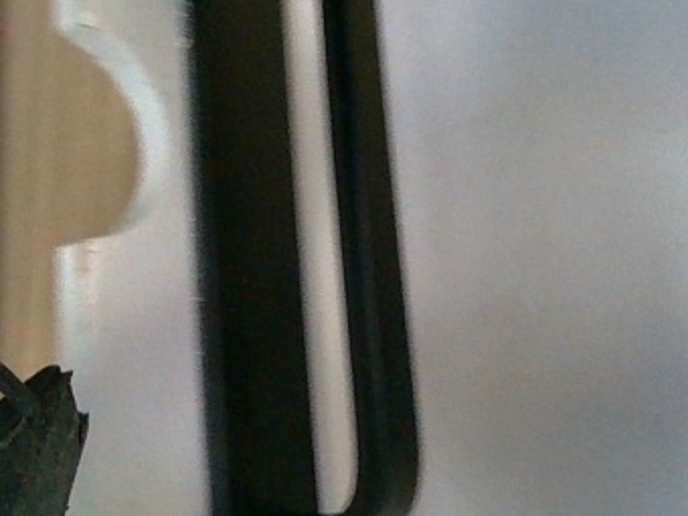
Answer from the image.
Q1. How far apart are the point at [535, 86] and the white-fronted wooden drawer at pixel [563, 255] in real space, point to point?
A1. 2.8 inches

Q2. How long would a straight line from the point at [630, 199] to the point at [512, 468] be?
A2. 4.4 inches

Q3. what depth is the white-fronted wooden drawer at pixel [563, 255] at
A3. 12.3 inches

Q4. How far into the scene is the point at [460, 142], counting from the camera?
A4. 13.7 inches

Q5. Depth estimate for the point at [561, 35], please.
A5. 12.8 inches

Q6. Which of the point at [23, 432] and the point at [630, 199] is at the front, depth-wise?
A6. the point at [23, 432]

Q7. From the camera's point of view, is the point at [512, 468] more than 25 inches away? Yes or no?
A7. no

